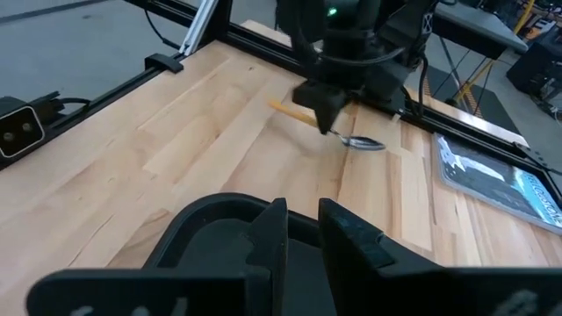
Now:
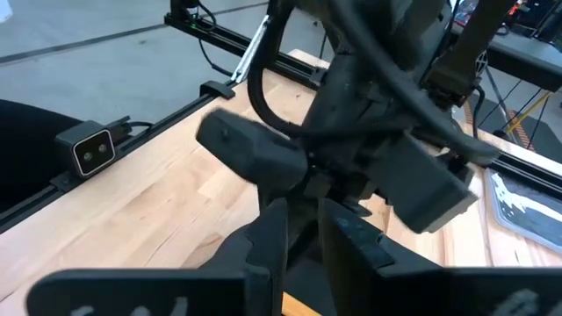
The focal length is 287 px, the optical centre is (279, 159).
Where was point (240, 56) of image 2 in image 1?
[187, 27]
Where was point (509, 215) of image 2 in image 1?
[452, 174]
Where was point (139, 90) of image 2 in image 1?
[87, 70]
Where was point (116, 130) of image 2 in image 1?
[43, 107]
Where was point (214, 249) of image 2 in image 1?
[164, 227]
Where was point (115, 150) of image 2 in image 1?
[45, 129]
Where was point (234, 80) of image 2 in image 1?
[183, 52]
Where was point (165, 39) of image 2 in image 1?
[112, 12]
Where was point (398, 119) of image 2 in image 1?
moved
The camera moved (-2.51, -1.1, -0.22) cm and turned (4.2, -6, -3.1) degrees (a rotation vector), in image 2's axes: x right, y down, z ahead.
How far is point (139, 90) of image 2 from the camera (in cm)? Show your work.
Match in image 1: (87, 70)
Lens distortion: small
Without the rotation = (87, 70) rotated by (-4.2, 6, 3.1) degrees = (135, 89)
Parallax in x = 135 - 139 = -4 px, too small to triangulate
Depth by eye ~ 181.5 cm
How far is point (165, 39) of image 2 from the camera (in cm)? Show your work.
Match in image 1: (112, 12)
Lens distortion: small
Without the rotation = (112, 12) rotated by (-4.2, 6, 3.1) degrees = (162, 37)
Parallax in x = 162 - 165 = -3 px, too small to triangulate
Depth by eye ~ 244.9 cm
